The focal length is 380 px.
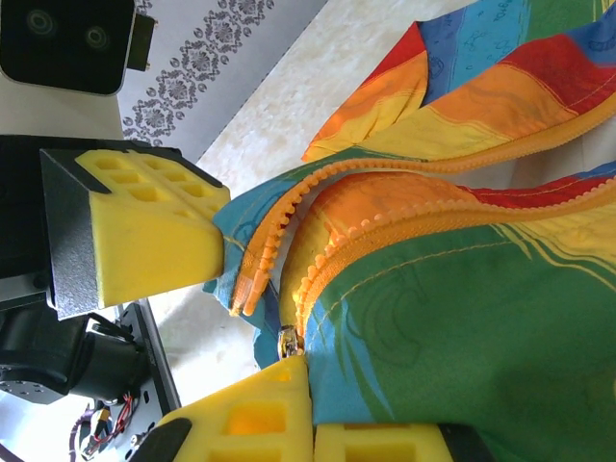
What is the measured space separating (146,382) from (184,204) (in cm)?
34.4

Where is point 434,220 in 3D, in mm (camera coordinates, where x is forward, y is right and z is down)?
(83, 28, -3)

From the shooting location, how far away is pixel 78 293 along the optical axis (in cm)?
11.7

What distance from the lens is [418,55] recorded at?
369 mm

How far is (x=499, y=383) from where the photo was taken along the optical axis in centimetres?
6.0

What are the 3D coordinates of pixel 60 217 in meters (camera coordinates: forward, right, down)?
(0.117, -0.077, -0.006)

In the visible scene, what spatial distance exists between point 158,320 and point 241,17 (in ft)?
1.609

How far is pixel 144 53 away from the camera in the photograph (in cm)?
16.3

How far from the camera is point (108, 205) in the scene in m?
0.104

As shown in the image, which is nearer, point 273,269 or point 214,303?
point 273,269

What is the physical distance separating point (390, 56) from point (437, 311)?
388 millimetres

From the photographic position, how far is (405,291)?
0.071 meters

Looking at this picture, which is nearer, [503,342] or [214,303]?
[503,342]

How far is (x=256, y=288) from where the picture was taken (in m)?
0.105

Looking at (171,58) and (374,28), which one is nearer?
(374,28)

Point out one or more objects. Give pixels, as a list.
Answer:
- small metal slider (290, 342)

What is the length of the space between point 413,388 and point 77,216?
10.2 cm

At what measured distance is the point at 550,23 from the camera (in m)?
0.290
